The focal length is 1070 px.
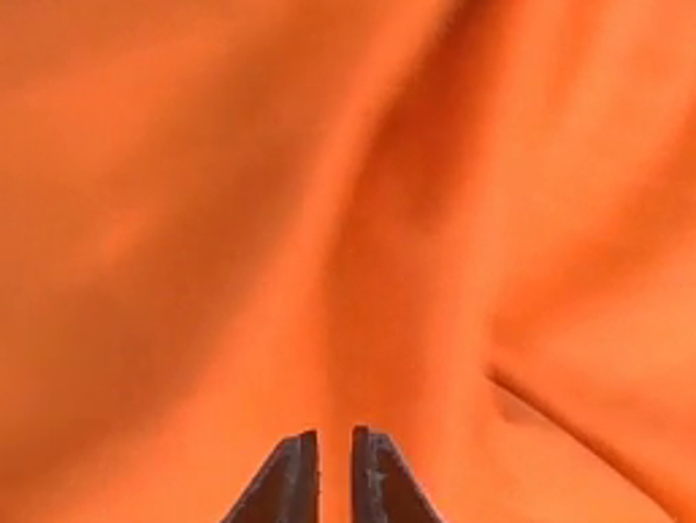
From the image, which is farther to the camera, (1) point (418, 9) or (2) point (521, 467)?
(2) point (521, 467)

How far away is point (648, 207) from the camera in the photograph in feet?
0.831

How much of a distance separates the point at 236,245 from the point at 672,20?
121 mm

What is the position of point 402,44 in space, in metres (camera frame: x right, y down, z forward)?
(0.011, -0.043, 0.215)

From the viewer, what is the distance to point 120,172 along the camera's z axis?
193mm

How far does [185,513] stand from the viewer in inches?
8.15

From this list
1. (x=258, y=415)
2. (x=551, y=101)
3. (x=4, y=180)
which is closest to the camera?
(x=4, y=180)

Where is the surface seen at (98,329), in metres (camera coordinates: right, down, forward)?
(-0.046, 0.013, 0.194)

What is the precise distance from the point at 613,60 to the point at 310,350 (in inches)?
3.89

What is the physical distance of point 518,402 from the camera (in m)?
0.241

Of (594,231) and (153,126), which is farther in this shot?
(594,231)

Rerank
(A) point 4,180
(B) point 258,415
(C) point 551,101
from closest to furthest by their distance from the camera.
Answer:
1. (A) point 4,180
2. (B) point 258,415
3. (C) point 551,101

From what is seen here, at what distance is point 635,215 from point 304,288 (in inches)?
3.43

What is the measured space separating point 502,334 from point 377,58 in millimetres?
67

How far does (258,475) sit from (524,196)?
131mm

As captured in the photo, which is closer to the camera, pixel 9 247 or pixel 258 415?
pixel 9 247

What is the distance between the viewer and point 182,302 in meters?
0.201

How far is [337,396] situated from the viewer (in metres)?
0.215

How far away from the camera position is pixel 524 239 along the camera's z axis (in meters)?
0.238

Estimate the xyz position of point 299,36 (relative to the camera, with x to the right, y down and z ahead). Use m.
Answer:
(-0.009, -0.043, 0.205)

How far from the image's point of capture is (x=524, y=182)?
0.236 metres

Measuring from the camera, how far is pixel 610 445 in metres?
0.252

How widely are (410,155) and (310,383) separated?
5.0 cm
